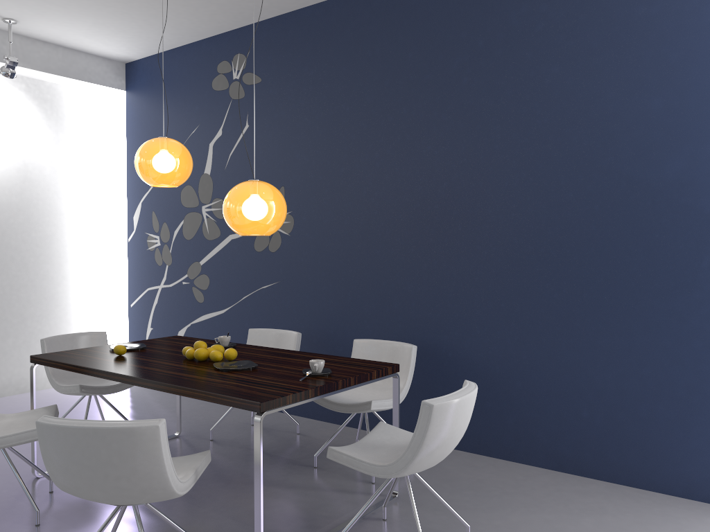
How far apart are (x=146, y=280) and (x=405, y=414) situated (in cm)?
339

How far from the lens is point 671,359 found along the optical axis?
3.59 meters

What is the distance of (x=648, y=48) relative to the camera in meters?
3.62

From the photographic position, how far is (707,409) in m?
3.48

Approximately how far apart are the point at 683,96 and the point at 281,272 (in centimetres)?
333

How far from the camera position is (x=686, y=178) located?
3.52 metres

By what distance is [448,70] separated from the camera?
174 inches

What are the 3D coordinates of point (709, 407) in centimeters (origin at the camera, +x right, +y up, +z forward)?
(200, -80, 347)

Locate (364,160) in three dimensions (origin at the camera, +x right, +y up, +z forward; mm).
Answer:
(74, 837, 4866)

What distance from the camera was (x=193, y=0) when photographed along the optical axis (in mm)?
5051

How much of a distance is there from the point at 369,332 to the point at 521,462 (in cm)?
147

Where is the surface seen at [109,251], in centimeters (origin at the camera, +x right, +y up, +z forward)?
(-278, 16, 697)

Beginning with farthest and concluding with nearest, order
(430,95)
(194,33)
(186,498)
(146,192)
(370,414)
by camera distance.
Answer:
(146,192) → (194,33) → (370,414) → (430,95) → (186,498)

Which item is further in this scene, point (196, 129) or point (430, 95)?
point (196, 129)

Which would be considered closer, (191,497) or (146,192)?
(191,497)

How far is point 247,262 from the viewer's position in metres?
5.68

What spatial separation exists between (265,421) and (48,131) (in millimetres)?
3833

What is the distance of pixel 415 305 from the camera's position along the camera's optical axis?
4.61 meters

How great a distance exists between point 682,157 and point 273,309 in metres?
3.42

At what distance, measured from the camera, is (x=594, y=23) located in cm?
380

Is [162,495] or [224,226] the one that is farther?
[224,226]

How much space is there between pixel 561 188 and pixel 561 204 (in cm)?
11

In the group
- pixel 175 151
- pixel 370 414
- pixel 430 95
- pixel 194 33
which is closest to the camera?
pixel 175 151
